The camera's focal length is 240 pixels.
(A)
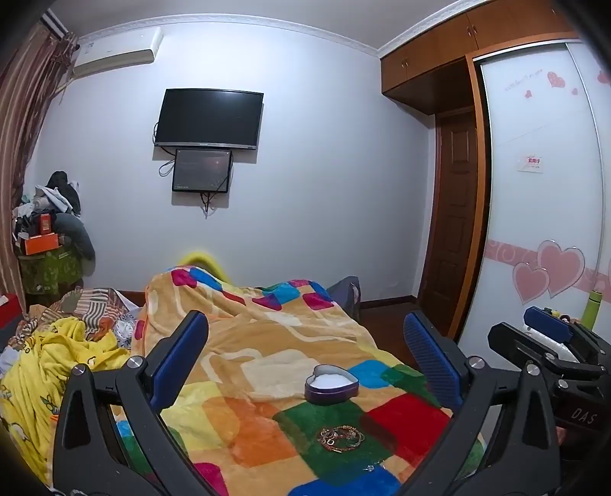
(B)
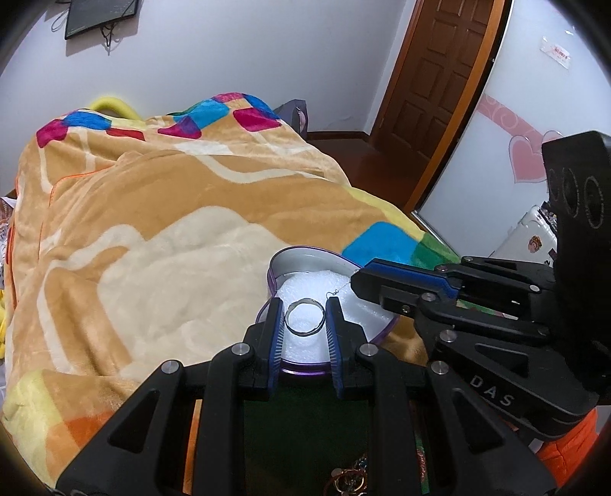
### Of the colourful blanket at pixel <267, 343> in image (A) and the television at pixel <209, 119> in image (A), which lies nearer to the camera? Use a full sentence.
Comparing how far the colourful blanket at pixel <267, 343> in image (A) and the television at pixel <209, 119> in image (A) are from the camera, the nearer is the colourful blanket.

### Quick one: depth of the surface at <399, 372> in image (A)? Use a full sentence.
From the lens, the surface at <399, 372> in image (A) is about 0.46 meters away.

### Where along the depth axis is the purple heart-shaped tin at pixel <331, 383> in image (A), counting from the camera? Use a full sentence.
The image puts the purple heart-shaped tin at pixel <331, 383> in image (A) at a depth of 0.40 meters.

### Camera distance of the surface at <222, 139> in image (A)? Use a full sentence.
Measured from the camera, the surface at <222, 139> in image (A) is 1.39 meters away.

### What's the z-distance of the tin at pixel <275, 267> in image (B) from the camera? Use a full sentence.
The tin at pixel <275, 267> in image (B) has a depth from the camera of 0.18 meters.

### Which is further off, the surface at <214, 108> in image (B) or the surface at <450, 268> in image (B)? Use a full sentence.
Depth comparison of the surface at <214, 108> in image (B) and the surface at <450, 268> in image (B): the farther is the surface at <214, 108> in image (B).

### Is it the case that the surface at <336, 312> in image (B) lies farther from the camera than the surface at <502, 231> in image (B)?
No

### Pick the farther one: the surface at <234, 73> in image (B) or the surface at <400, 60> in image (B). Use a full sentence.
For the surface at <234, 73> in image (B) versus the surface at <400, 60> in image (B), the deeper object is the surface at <400, 60> in image (B).

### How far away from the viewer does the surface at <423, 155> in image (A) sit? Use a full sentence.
The surface at <423, 155> in image (A) is at a depth of 2.07 meters.

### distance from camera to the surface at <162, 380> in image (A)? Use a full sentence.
The camera is separated from the surface at <162, 380> in image (A) by 0.07 meters.

